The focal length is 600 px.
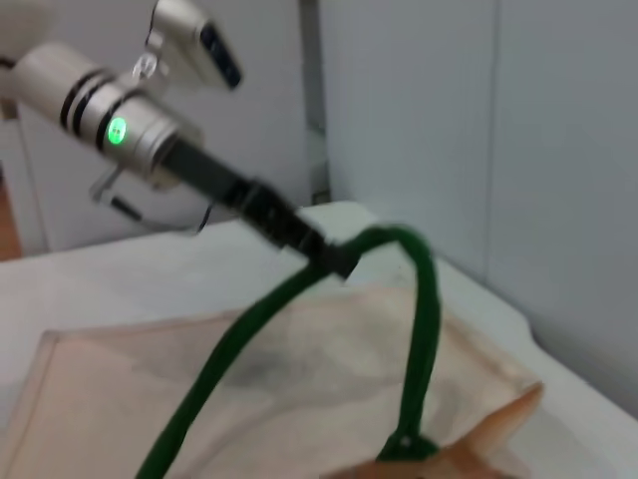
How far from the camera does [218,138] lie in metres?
0.854

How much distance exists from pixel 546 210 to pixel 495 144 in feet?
0.272

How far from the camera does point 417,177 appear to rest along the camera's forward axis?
708mm

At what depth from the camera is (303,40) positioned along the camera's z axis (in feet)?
2.878

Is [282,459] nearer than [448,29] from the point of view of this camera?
Yes

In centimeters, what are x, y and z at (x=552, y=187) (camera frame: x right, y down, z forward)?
(18.8, -4.5, 50.5)

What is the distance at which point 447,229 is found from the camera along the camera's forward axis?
0.672 metres

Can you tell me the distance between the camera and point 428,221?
0.705m

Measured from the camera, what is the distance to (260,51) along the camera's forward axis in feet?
2.811

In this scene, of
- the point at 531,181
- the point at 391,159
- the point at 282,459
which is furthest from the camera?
the point at 391,159

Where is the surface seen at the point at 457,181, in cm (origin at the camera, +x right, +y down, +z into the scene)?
(13.7, -6.2, 63.2)

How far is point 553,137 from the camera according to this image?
1.614 feet

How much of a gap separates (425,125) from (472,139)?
0.085 m

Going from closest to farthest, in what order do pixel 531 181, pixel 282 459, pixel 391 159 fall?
pixel 282 459
pixel 531 181
pixel 391 159

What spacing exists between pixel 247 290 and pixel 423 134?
0.261 m

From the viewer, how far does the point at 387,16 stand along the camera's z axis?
693 mm

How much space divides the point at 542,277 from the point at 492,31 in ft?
0.727

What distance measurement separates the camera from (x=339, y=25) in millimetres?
815

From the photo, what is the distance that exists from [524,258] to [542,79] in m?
0.163

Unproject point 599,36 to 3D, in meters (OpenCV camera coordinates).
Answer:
(0.193, -0.144, 0.429)

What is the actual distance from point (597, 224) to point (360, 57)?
1.357 feet

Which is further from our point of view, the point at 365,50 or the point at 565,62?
the point at 365,50

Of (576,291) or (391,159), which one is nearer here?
(576,291)
